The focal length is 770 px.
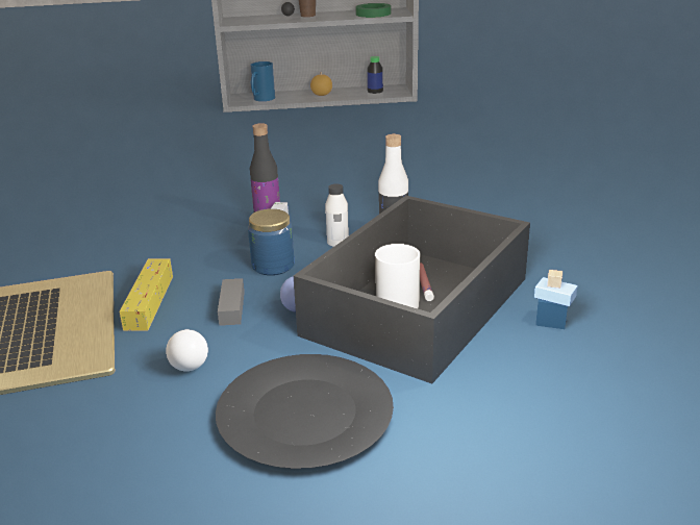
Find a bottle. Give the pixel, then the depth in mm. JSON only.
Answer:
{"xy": [263, 172], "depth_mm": 1641}

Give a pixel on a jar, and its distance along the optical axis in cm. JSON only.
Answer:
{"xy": [271, 242], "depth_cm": 148.4}

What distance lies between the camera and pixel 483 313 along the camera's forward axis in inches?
52.35

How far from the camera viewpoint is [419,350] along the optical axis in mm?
1191

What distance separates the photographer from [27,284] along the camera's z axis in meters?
1.495

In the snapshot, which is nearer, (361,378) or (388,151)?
(361,378)

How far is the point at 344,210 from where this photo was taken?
1596 mm

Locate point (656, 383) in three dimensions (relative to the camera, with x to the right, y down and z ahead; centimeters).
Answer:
(46.7, 18.5, 119.4)

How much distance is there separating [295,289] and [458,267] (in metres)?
0.391

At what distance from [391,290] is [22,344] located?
0.643m

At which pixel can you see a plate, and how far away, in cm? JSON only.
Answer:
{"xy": [304, 410], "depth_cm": 115.0}

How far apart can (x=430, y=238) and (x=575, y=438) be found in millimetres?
566

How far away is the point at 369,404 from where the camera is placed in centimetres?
114.9

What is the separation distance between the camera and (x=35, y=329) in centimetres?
134.9

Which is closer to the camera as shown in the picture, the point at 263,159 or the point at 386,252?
the point at 386,252

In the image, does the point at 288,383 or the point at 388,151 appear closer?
the point at 288,383

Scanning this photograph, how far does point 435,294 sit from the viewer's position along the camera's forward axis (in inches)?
56.65

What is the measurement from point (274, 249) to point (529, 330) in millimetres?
501

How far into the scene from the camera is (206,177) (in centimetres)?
199.5

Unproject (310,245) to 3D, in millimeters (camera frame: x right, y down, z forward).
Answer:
(-83, -36, 1637)
